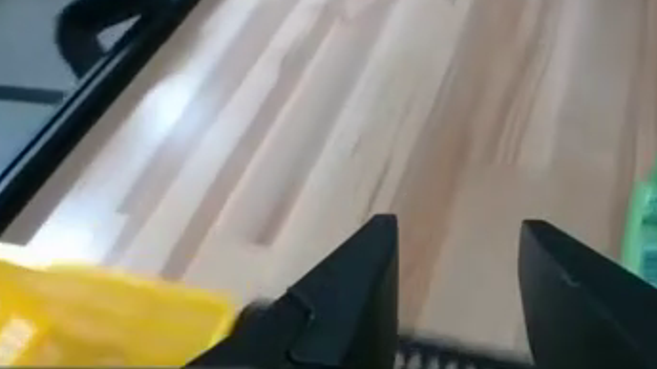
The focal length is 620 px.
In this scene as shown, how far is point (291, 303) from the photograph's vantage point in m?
0.074

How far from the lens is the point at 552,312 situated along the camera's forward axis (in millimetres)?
85

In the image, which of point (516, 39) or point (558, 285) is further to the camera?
point (516, 39)

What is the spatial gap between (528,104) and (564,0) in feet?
0.358

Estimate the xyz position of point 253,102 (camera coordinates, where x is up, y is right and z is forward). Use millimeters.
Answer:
(57, -50, 431)

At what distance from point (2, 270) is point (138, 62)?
232 mm

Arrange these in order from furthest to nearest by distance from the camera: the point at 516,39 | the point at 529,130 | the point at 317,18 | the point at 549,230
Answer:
the point at 317,18
the point at 516,39
the point at 529,130
the point at 549,230

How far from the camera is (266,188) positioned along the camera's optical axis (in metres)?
0.373

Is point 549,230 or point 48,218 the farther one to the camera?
point 48,218

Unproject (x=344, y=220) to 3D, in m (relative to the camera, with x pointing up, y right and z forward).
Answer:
(-0.019, 0.010, 0.339)

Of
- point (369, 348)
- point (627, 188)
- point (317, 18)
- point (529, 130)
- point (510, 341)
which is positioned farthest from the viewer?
point (317, 18)

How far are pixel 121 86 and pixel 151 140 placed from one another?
76 mm

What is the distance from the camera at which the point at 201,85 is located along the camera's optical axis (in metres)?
0.463

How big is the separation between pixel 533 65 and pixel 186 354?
0.260 m

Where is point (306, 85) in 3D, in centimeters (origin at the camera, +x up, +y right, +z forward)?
(6.9, -1.4, 42.9)

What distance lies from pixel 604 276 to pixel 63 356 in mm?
309

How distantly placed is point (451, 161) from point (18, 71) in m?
2.472

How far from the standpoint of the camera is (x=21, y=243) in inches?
15.68

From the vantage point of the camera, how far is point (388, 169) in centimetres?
35.4

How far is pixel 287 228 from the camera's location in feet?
1.139

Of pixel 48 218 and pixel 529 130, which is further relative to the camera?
pixel 48 218

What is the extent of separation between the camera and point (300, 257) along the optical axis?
13.03 inches

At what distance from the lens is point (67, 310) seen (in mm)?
313
